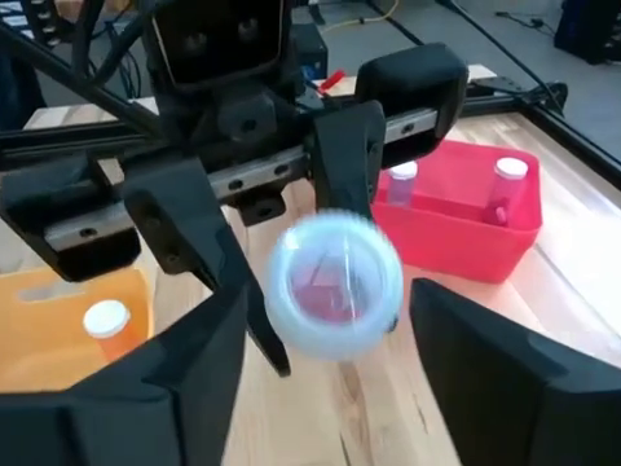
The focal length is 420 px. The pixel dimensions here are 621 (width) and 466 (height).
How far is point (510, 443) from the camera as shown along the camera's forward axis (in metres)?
0.072

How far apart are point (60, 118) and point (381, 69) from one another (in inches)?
24.54

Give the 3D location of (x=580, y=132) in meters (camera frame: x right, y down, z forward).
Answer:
(0.333, -0.124, 0.527)

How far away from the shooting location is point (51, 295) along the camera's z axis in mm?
289

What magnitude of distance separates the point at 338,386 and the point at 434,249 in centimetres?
14.2

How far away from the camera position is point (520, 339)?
0.075 meters

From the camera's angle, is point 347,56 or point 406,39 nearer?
point 347,56

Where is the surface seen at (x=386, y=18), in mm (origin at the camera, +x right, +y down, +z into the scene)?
(646, -1836, 3611)

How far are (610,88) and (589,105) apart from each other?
1.011 feet

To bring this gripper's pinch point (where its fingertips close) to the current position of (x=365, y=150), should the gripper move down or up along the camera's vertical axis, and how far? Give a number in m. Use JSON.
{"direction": "up", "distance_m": 0.048}

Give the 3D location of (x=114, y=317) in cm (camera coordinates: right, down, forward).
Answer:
(-12.8, 5.5, 27.1)

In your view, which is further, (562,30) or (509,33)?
(509,33)

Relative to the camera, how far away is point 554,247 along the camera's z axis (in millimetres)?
399

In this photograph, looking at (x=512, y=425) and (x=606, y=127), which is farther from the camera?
(x=606, y=127)

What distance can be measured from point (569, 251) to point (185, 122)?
0.377 m

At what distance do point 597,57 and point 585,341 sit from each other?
3.285 metres

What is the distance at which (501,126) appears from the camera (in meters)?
0.578

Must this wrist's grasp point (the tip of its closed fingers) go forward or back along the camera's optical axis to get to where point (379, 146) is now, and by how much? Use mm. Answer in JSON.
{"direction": "forward", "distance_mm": 57}

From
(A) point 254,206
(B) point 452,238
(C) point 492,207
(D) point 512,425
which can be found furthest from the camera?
(C) point 492,207

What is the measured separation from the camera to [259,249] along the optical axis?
0.406 metres

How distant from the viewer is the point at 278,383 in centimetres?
30.1

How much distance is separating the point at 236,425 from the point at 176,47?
0.235 metres

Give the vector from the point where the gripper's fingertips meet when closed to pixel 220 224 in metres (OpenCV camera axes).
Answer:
(-0.038, -0.020, 0.032)

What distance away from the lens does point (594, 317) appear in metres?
0.339

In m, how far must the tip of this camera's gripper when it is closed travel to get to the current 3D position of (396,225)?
0.259

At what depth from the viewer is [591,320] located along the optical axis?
33.7 centimetres

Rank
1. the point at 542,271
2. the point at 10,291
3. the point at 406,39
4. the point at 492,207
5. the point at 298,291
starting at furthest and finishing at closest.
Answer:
the point at 406,39, the point at 492,207, the point at 542,271, the point at 10,291, the point at 298,291
